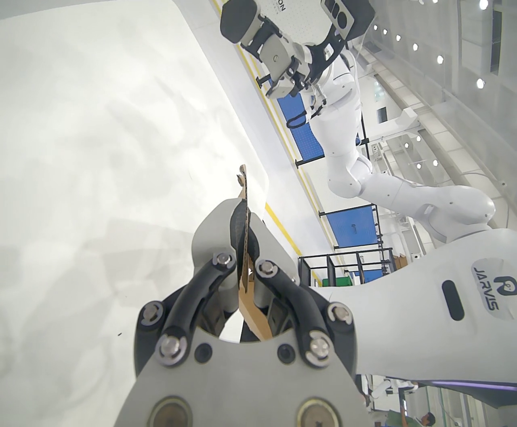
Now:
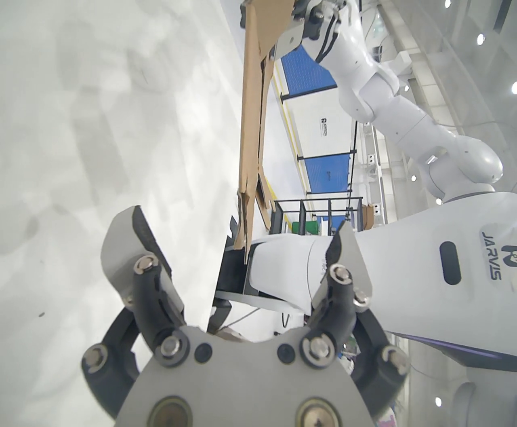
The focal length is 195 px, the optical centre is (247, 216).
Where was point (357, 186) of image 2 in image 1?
[390, 237]
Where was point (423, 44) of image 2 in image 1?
[425, 98]
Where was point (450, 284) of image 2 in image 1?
[456, 320]
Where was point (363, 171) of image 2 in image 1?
[393, 221]
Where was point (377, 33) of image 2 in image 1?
[379, 97]
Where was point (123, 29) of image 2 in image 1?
[176, 150]
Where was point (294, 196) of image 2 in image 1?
[320, 251]
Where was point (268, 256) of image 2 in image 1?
hidden
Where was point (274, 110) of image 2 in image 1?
[291, 175]
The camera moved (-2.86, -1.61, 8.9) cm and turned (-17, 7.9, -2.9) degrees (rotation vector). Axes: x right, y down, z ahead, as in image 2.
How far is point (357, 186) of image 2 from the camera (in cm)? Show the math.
Same point in image 1: (390, 237)
Lens distortion: small
With the camera's turn undone = (390, 237) rotated by (17, -7.9, 2.9) degrees = (353, 185)
Shift in x = 353 − 357 = -4 px, too small to triangulate
Depth by eye ≈ 455.0 cm
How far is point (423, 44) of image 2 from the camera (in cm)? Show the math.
Same point in image 1: (425, 98)
Lens distortion: too large to triangulate
Depth by eye ≈ 369.7 cm
